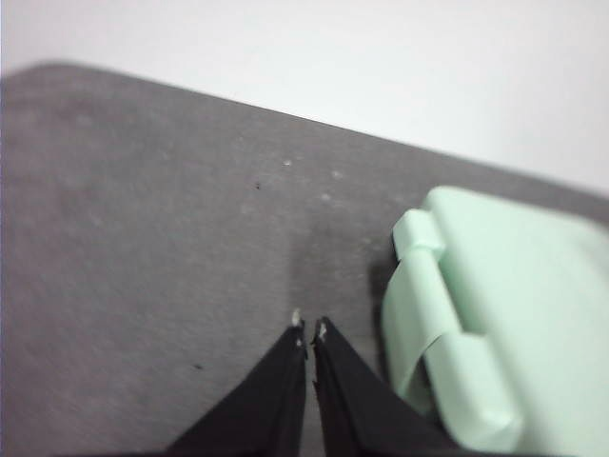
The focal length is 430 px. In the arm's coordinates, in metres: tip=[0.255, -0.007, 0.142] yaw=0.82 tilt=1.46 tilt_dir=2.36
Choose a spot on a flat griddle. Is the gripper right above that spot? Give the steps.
Flat griddle: at (503, 305)
Going straight down, the gripper lands: below the picture
Offset right in the picture ≈ 0.112 m
Offset up in the picture ≈ 0.080 m
Picture right, in the arm's axes = (cos(yaw), sin(yaw)) = (cos(0.82), sin(0.82)) = (0.682, 0.731)
Picture up, in the arm's axes = (-sin(yaw), cos(yaw)) = (-0.731, 0.682)
Move = offset right * picture right + offset up * picture up = 0.112 * (0.682, 0.731) + 0.080 * (-0.731, 0.682) = (0.018, 0.136) m
Goal = tip + move = (0.255, -0.007) + (0.018, 0.136) = (0.273, 0.129) m
Distance to move = sqrt(0.018^2 + 0.136^2) = 0.137 m
Lined up (within 0.02 m)? 0.137 >= 0.02, so no
